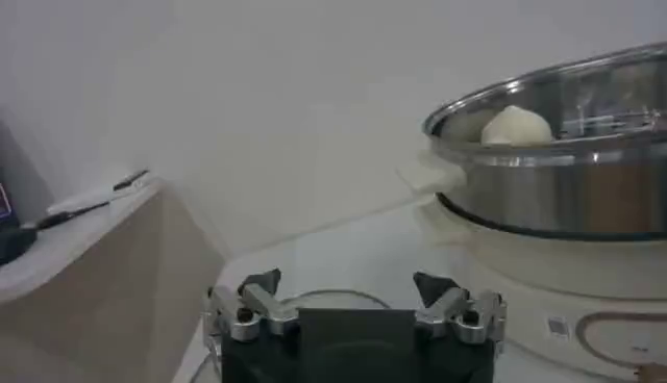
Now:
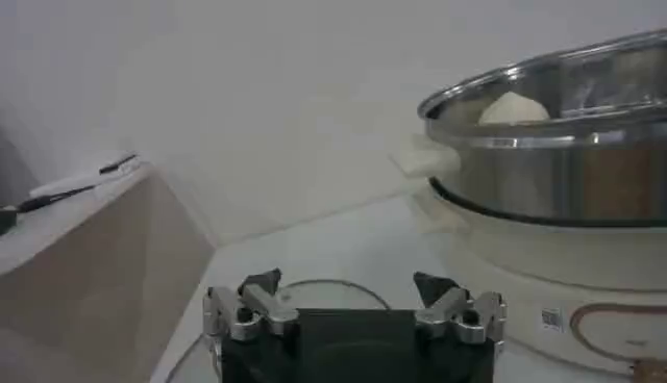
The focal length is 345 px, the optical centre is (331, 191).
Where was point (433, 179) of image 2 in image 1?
[439, 194]
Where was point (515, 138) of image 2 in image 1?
[517, 157]
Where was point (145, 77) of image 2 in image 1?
[155, 95]
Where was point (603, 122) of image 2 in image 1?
[602, 143]
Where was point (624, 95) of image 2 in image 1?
[623, 105]
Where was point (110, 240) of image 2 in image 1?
[123, 254]
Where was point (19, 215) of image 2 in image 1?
[37, 233]
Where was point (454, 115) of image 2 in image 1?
[458, 127]
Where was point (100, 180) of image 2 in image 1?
[115, 196]
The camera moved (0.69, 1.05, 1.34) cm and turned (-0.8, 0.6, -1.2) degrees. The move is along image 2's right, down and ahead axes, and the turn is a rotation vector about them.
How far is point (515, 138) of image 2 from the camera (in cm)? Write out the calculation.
In image 1: (517, 157)
Lens distortion: small
Corrected for the turn = (517, 157) rotated by (0.8, -0.6, 1.2) degrees = (513, 156)
Parallax in y = 156 - 138 = 18 px
Pixels from centre = 156 - 191 = -35 px
Depth = (focal length × move down - pixels from centre × move ahead) / parallax = (345 × 1.05 - (-35) × 1.34) / 18 = (362.25 - (-46.9)) / 18 = 409.15 / 18 = 22.7 cm
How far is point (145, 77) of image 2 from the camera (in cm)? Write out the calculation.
In image 1: (155, 95)
Lens distortion: small
Corrected for the turn = (155, 95) rotated by (0.8, -0.6, 1.2) degrees = (152, 86)
Parallax in y = 86 - 77 = 9 px, too small to triangulate
Depth ≈ 60.1 cm
